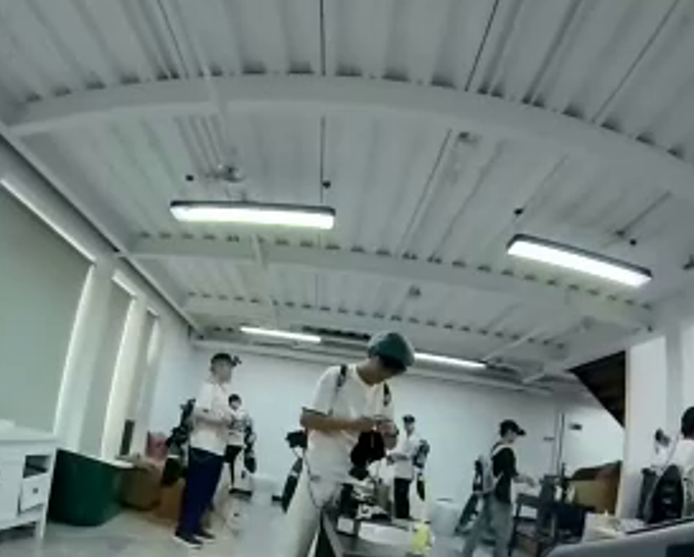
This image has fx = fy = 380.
What's the depth of the point at (x=499, y=372) in this frame? Use metres. 5.42
Distance of the point at (x=197, y=97) from camera < 1 meter? no
Distance of the point at (x=369, y=125) from the lens? Use metres. 2.36
How far apart, point to point, are the point at (x=54, y=52) and the point at (x=451, y=413)? Use metres. 5.58
